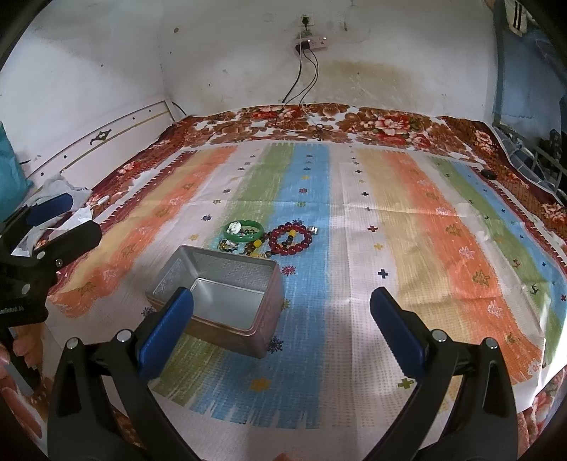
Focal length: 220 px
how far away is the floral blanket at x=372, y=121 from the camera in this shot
The depth is 88.5 centimetres.
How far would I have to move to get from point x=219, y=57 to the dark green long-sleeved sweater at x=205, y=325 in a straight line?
I can't tell, because I don't see any dark green long-sleeved sweater.
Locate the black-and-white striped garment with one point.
This photo doesn't show any black-and-white striped garment.
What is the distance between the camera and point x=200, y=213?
I'd say 45.9 centimetres.
